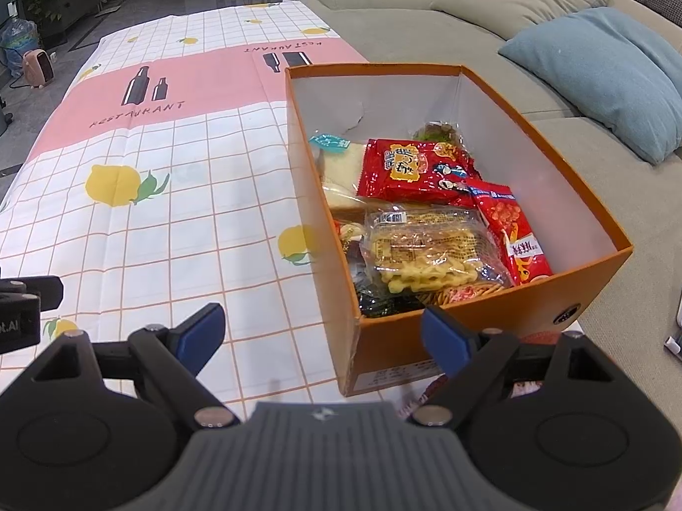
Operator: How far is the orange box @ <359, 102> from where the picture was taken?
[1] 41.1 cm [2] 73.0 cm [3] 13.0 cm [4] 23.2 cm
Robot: [1] 41.1 cm
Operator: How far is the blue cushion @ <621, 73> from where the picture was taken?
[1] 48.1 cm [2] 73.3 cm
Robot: [1] 48.1 cm
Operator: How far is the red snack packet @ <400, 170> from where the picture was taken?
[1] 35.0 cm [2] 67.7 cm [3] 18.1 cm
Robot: [1] 35.0 cm
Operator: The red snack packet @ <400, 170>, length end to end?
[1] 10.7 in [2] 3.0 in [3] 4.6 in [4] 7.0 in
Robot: [3] 4.6 in
